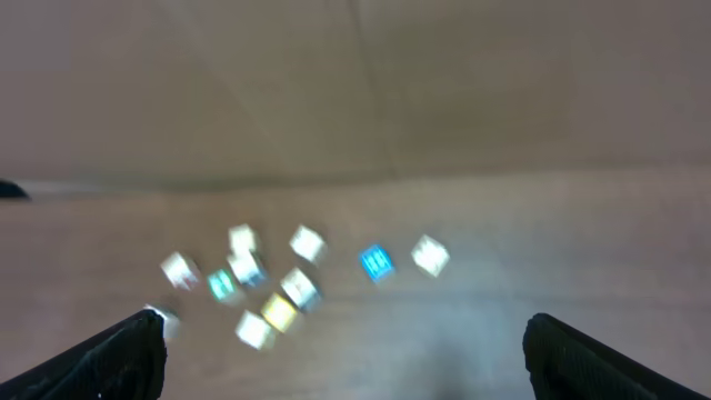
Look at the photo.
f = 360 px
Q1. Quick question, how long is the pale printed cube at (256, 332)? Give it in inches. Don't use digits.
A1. two inches

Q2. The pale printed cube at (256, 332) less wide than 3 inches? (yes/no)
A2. yes

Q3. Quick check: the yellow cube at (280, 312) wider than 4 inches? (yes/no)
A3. no

